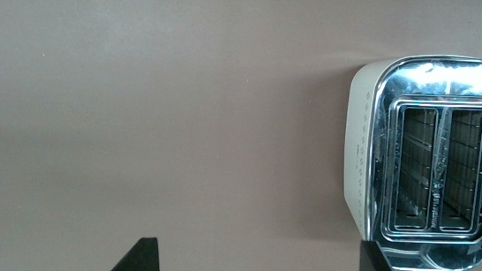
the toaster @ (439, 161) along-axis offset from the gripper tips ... 21.9 centimeters
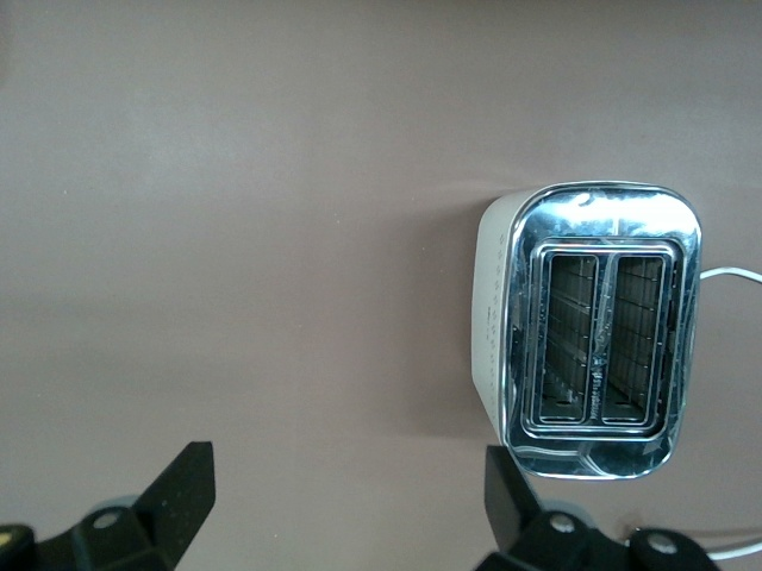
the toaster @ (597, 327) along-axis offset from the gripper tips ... 21.3 centimeters
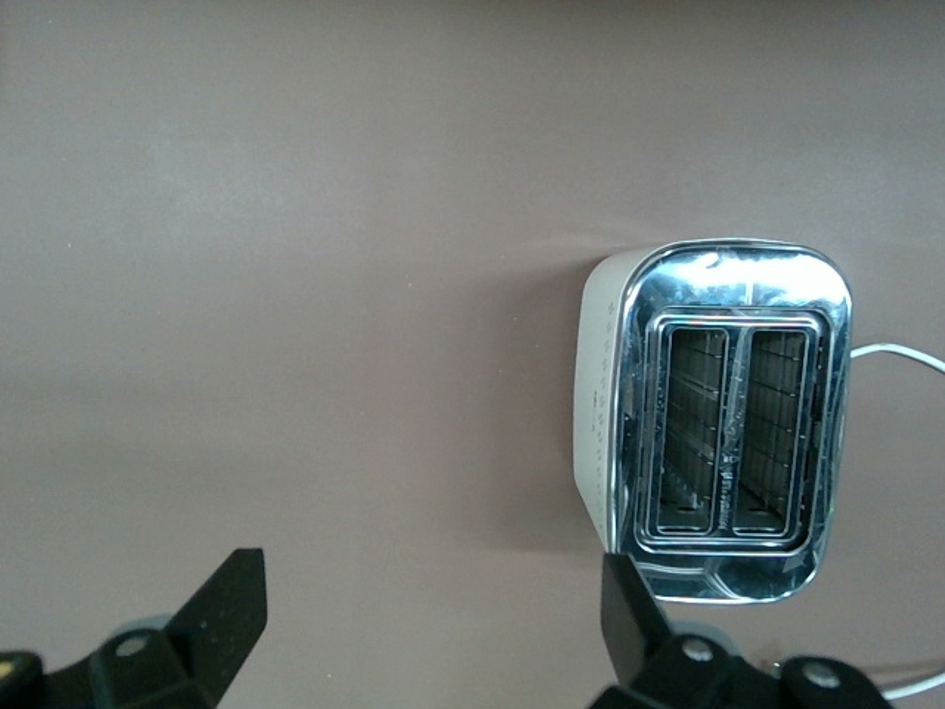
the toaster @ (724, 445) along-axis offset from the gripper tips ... 21.9 centimeters
